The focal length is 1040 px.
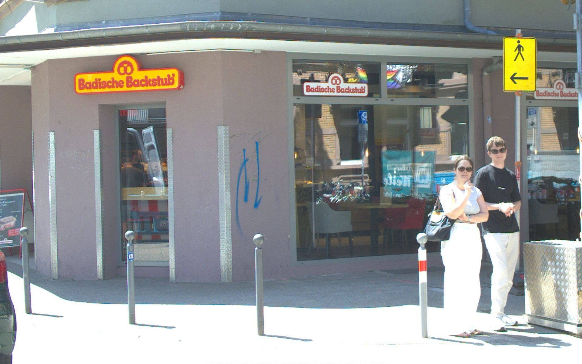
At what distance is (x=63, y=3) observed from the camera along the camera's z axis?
1441 centimetres

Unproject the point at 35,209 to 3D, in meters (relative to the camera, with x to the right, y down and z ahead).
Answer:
(-4.25, 0.52, 17.39)

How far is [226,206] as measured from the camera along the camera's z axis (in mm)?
13608

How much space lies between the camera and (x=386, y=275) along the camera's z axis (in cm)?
1404

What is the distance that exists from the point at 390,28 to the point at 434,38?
0.72 metres

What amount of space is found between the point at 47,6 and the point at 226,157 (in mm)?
4135

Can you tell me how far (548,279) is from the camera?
10.1m

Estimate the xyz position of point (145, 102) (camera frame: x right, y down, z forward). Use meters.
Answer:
(-1.92, -1.00, 13.90)

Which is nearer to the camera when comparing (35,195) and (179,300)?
(179,300)

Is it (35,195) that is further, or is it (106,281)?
(35,195)

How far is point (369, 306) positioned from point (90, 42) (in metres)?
4.76

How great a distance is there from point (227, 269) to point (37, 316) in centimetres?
697

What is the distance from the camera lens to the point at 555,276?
10228mm

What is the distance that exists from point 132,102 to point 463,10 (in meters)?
5.03

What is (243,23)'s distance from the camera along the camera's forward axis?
1368 cm

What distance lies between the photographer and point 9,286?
251 inches

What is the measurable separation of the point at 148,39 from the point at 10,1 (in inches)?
251

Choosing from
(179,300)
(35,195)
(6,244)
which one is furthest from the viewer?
(35,195)

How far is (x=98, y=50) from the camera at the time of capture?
13.0 m

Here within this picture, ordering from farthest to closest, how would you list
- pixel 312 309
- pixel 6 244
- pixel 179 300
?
1. pixel 179 300
2. pixel 312 309
3. pixel 6 244

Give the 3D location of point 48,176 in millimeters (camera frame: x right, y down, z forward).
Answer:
(-3526, -20, 15235)

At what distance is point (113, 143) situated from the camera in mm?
14212

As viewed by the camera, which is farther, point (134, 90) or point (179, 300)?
point (134, 90)
